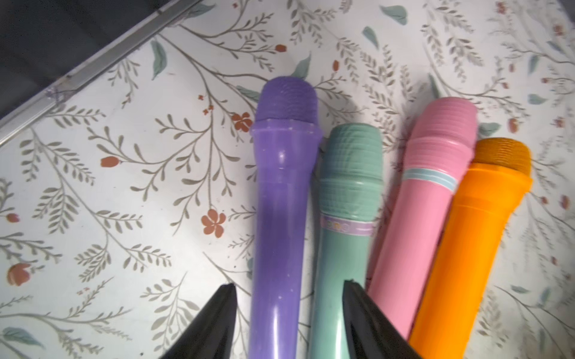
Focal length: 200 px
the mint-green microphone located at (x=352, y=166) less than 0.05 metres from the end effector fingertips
no

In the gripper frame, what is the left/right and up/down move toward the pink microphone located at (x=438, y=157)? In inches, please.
Aligning the claw with the pink microphone located at (x=438, y=157) in the end effector's frame takes 4.6 inches to the right and 1.3 inches up.

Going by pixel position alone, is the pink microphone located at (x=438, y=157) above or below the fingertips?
The pink microphone located at (x=438, y=157) appears above the fingertips in the image.

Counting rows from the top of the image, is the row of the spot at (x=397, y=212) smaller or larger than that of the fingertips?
The row number is smaller for the spot at (x=397, y=212).

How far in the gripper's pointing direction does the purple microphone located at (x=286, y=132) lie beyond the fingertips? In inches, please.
Close to 2.1 inches.

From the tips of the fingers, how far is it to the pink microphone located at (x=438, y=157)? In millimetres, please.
Around 145 millimetres to the pink microphone located at (x=438, y=157).

